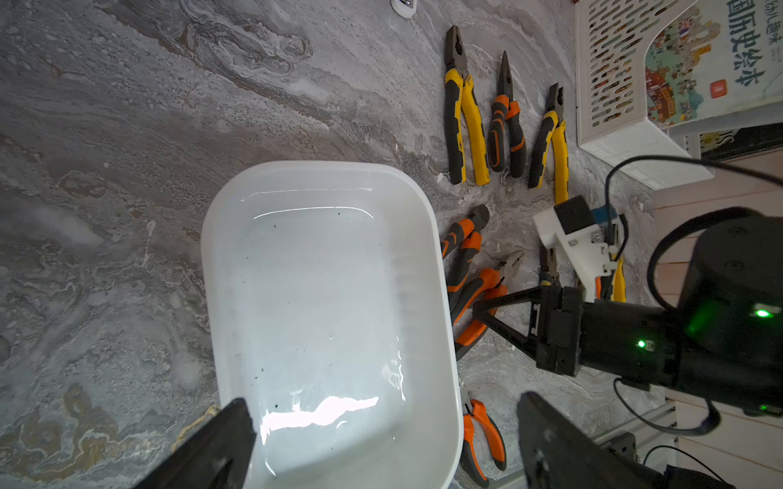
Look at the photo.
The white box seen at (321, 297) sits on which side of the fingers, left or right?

Looks like left.

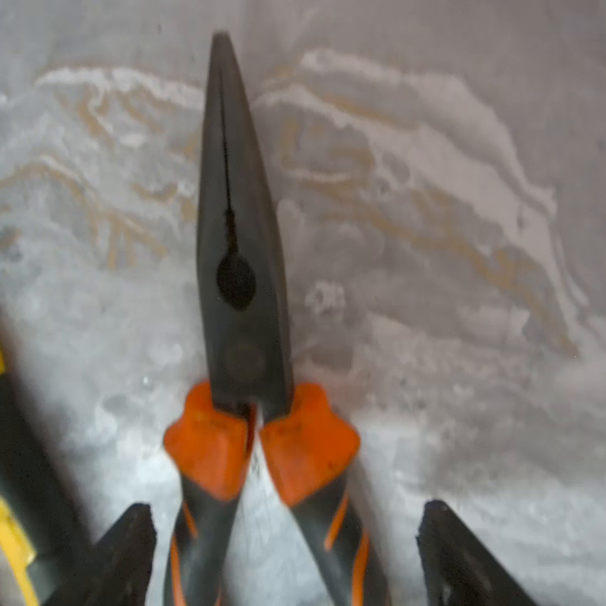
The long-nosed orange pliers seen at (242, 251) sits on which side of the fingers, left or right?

Looks like left.

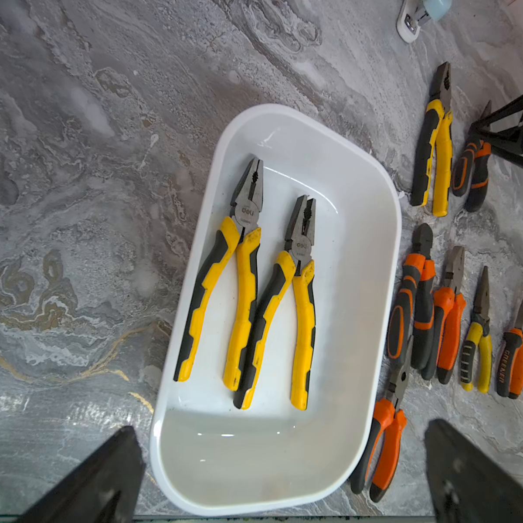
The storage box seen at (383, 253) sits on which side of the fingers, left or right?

Looks like right.

